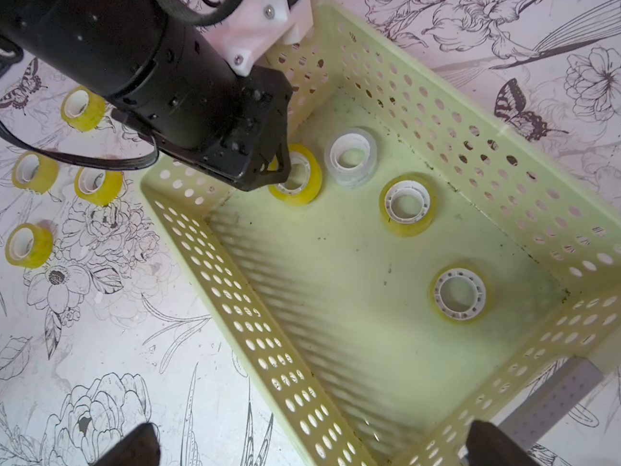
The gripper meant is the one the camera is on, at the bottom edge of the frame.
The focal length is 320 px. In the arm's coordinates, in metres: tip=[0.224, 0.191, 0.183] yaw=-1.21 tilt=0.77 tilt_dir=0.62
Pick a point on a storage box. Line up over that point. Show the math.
Storage box: at (250, 335)
Where the gripper would land: (370, 391)
Offset right in the image ~ -0.079 m
Offset up in the image ~ 0.037 m
Image right, in the arm's axes = (cos(yaw), sin(yaw)) = (cos(-1.21), sin(-1.21)) = (0.353, -0.936)
Image up, in the arm's axes = (-sin(yaw), cos(yaw)) = (0.936, 0.353)
Move = offset right * image right + offset up * image up = -0.079 * (0.353, -0.936) + 0.037 * (0.936, 0.353) = (0.007, 0.087) m
Target = tip + move = (0.224, 0.191) + (0.007, 0.087) = (0.231, 0.278) m
Length of the move = sqrt(0.007**2 + 0.087**2) = 0.087 m
Lined up before moving (within 0.02 m)? 0.087 >= 0.02, so no
